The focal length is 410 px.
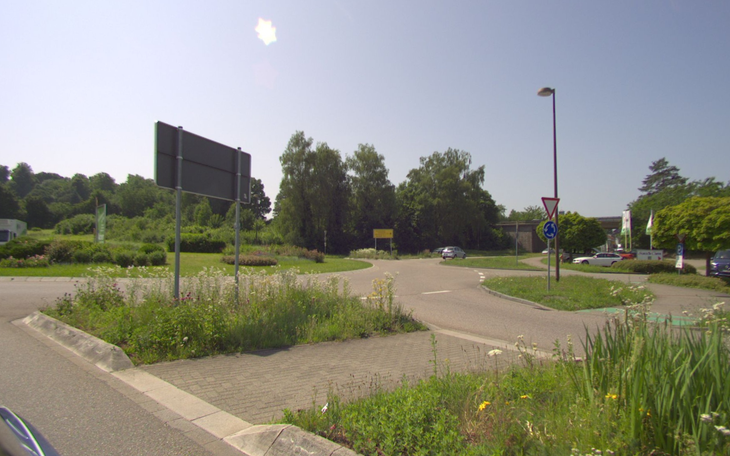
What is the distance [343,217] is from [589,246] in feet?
113

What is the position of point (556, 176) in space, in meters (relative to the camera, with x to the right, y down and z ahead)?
(8.24, -2.17, 17.90)

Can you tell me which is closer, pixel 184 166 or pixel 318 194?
pixel 184 166

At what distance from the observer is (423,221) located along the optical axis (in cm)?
7488

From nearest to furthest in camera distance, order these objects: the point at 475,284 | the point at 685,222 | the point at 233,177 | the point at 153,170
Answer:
the point at 153,170
the point at 233,177
the point at 475,284
the point at 685,222

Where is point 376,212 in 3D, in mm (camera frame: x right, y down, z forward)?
(1800, -2453, 66287)

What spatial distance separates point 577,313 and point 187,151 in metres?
9.60

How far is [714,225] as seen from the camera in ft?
63.5

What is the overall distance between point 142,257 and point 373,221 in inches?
1824

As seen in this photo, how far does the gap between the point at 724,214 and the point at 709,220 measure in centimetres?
55

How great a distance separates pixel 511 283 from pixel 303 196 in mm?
48334

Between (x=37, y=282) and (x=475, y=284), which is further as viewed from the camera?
(x=475, y=284)

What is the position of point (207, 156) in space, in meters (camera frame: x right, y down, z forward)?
(-3.12, -1.38, 8.14)

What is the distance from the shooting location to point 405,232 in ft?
252

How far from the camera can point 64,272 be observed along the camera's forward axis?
56.6ft

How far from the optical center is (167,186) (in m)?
7.28

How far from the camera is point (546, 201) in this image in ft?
44.3

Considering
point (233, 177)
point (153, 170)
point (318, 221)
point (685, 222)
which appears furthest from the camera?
point (318, 221)

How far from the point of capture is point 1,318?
804 cm

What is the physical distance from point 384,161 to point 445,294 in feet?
186

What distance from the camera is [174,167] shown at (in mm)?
7326

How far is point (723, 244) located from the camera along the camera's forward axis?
62.8 feet

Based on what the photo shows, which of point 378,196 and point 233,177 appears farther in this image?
point 378,196
